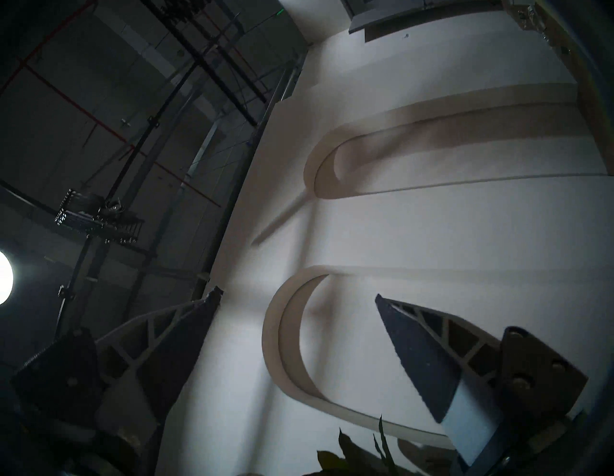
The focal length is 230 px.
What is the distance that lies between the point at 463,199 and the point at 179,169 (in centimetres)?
406.8

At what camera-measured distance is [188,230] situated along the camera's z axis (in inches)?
135.28

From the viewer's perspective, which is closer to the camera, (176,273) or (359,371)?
(359,371)

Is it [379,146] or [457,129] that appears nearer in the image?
[457,129]

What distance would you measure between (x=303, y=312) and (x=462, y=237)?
3.604ft

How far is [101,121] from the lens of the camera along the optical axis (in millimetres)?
2832

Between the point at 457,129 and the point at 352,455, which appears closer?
the point at 352,455

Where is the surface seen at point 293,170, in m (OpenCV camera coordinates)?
(-0.066, -0.591, 2.073)

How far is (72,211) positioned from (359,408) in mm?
1615

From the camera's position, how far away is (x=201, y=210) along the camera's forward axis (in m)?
3.560

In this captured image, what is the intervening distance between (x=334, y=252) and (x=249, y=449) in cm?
131.2

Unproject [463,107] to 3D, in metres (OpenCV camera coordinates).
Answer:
(1.202, -0.954, 1.518)

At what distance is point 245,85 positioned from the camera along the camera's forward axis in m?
4.252

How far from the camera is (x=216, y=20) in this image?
13.268 ft

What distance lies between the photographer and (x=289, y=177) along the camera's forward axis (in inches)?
81.46

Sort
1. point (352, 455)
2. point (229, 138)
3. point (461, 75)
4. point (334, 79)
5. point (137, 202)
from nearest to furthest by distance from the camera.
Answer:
point (352, 455), point (461, 75), point (334, 79), point (137, 202), point (229, 138)

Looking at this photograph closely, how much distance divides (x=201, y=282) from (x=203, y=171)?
103.85 inches

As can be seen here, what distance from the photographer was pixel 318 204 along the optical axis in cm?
173.5

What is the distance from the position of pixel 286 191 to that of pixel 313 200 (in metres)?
0.345

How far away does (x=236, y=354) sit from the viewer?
1.550 metres

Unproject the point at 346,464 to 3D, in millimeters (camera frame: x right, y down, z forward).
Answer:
(172, 867, 734)

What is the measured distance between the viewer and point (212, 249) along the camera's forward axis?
7.403 feet

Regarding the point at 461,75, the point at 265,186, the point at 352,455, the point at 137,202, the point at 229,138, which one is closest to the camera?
the point at 352,455
